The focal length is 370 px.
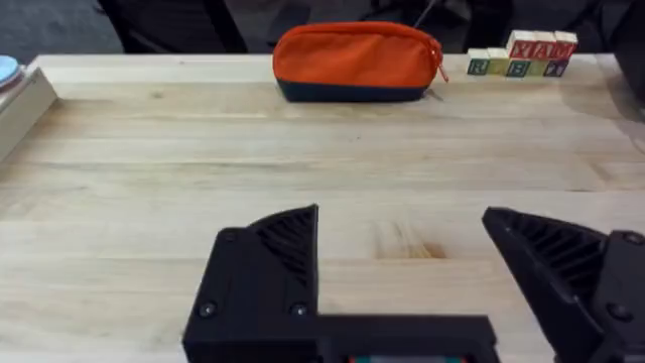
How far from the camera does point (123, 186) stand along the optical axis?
0.437 metres

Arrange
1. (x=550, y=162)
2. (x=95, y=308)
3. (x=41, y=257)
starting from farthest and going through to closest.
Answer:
(x=550, y=162)
(x=41, y=257)
(x=95, y=308)

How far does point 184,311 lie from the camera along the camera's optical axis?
1.102 ft

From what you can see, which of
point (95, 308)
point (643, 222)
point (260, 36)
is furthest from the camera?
point (260, 36)

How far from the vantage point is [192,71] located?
1.992 feet

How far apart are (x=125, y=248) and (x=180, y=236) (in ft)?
0.183

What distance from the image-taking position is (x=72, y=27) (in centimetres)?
262.1

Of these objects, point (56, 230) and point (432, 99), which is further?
point (432, 99)

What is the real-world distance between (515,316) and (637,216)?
206mm

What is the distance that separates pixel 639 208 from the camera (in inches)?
16.22

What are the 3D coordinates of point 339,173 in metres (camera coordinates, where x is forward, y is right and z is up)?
(0.449, 0.024, 0.014)

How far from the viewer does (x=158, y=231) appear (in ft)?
1.293

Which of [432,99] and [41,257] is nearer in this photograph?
[41,257]

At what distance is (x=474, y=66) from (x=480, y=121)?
0.399ft

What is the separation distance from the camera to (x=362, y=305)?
33.9cm

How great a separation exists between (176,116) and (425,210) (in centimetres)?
36.6

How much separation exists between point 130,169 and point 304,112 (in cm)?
24.2

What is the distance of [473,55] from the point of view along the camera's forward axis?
0.578m

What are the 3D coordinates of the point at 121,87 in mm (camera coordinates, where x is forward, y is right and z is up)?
(576, -311, 154)

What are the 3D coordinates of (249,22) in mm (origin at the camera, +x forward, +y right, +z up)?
(2688, -514, 1189)

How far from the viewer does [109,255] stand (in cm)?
37.5

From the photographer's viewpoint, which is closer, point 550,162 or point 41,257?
point 41,257
